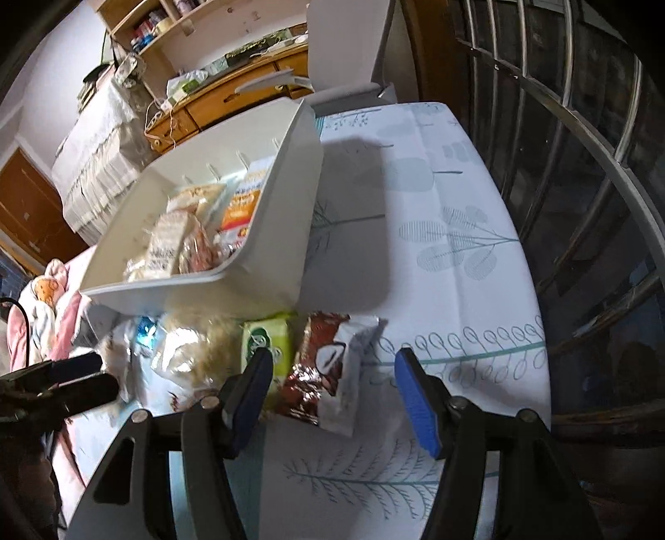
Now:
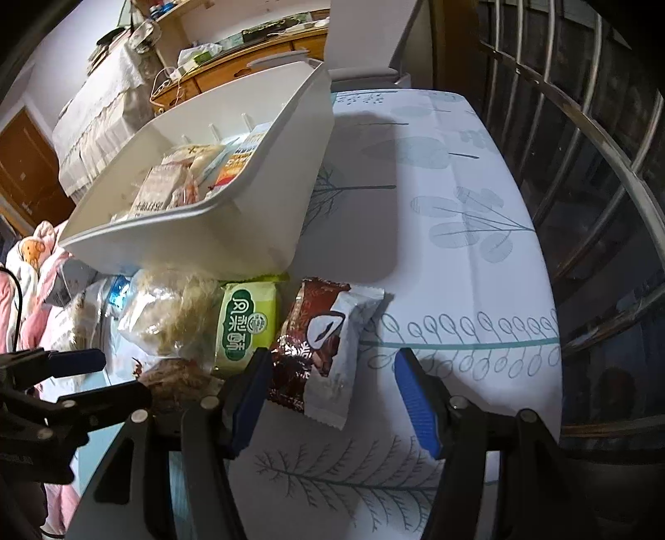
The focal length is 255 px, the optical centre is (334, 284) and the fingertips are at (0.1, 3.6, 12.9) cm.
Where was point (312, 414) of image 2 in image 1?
[326, 427]
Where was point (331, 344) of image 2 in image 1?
[336, 369]
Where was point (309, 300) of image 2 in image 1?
[315, 333]
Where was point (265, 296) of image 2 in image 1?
[279, 332]
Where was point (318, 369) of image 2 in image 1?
[328, 390]
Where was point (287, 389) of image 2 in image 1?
[303, 408]
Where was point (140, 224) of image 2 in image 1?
[164, 284]
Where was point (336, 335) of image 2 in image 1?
[339, 362]
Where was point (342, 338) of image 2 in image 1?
[345, 363]
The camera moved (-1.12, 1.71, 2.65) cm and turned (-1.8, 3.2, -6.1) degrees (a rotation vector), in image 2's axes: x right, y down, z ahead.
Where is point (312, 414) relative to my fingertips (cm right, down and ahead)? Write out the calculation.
Match in image 1: (326, 427)
Lens distortion: too large to triangulate
Estimated depth ≈ 11.8 cm
Right of the camera ≈ -1.1 cm
Down from the camera ≈ 6.7 cm
Offset = (right, down, depth) − fingertips = (-1.1, 6.7, 11.8) − (0.1, 3.6, 12.9) = (-1.2, 3.1, -1.1) cm
Would the fingertips close on that exact spot? no
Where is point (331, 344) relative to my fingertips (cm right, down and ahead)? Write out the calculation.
Match in image 1: (336, 369)
Lens distortion: small
Corrected for the turn = (336, 369) rotated by (1.8, -3.2, 6.1) degrees = (313, 359)
Disparity in x = 313 − 331 = -18 px
Pixels from centre = 313 − 334 = -21 px
Depth = (focal length × move right − pixels from centre × move ahead) / disparity = (255 × (-1.12) − (-21) × 2.65) / (-18) = (-285.6 − (-55.65)) / (-18) = -229.95 / (-18) = 12.8 cm
Right of the camera = (x − centre x) × depth / focal length = (331 − 334) × 12.8 / 255 = -0.2 cm
Down from the camera = (y − centre y) × depth / focal length = (344 − 284) × 12.8 / 255 = 3.0 cm
Offset = (right, down, depth) − fingertips = (-0.2, 3.0, 12.8) − (0.1, 3.6, 12.9) = (-0.3, -0.6, -0.1) cm
Would the fingertips close on that exact spot? yes
